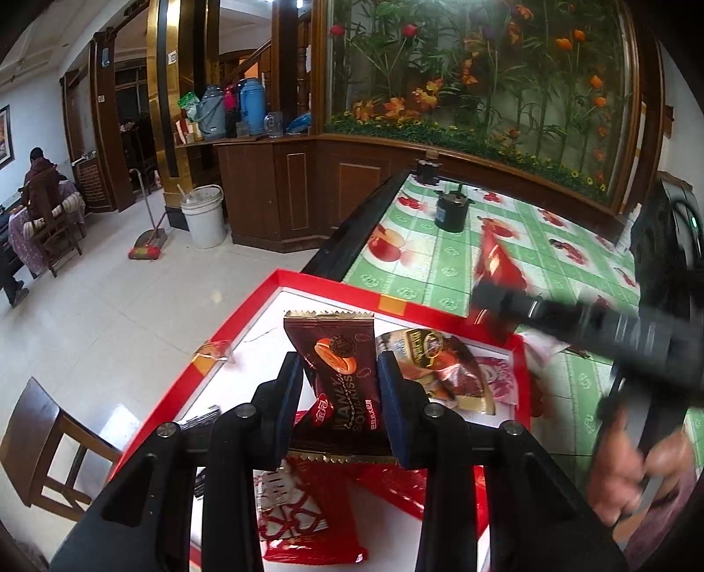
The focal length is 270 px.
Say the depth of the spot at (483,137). 1099 mm
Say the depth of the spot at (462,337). 241 mm
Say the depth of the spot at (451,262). 377 mm
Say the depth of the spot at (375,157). 1293 mm
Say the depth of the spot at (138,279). 1506 mm
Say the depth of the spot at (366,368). 111 mm
